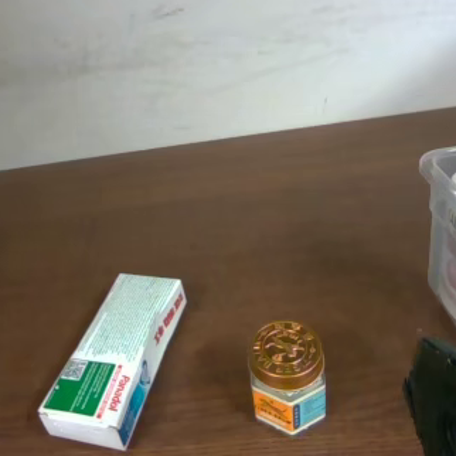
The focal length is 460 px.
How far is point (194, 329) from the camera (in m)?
0.332
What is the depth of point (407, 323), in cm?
30.5
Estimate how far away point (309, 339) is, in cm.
24.3
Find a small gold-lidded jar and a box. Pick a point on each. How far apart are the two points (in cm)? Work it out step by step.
Small gold-lidded jar: at (285, 350), depth ≈ 24.0 cm
Box: at (91, 408), depth ≈ 25.1 cm
Offset in the image plane ≈ 11.0 cm
Depth offset = 25.1 - 24.0 = 1.1 cm
Straight-line distance = √(offset in the image plane² + depth offset²) = √(11.0² + 1.1²) = 11.1 cm
